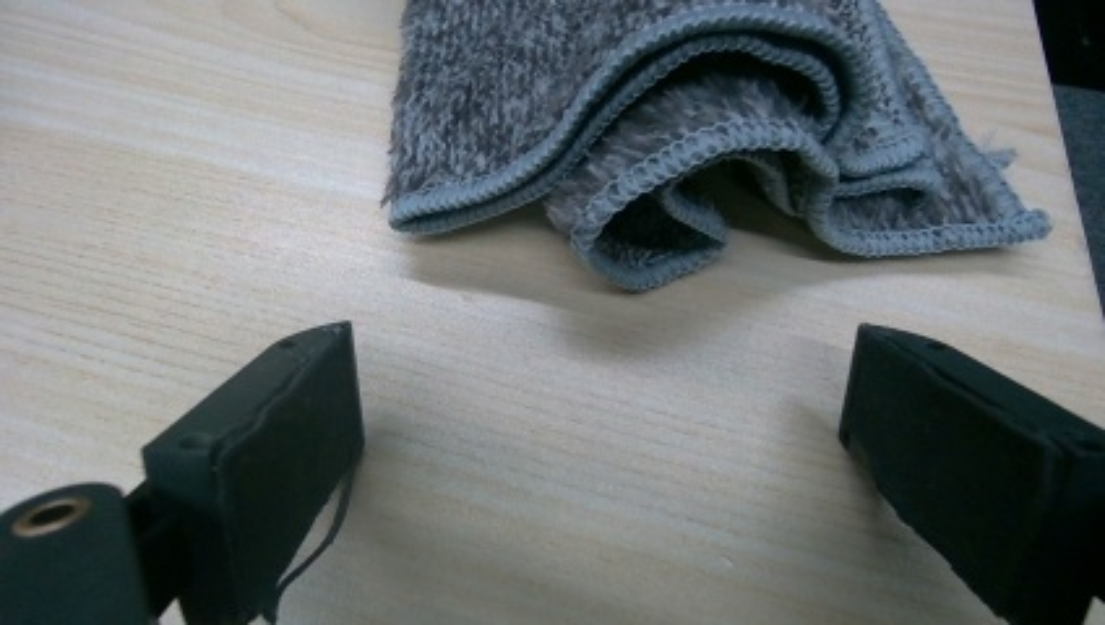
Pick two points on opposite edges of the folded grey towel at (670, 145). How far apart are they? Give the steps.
Physical size: about 12.6 cm
Opposite edges: (392, 145), (975, 145)
Size in the image = 975 - 392 = 583 px
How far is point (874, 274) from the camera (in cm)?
11.7
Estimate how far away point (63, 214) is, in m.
0.13
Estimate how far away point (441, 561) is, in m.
0.09
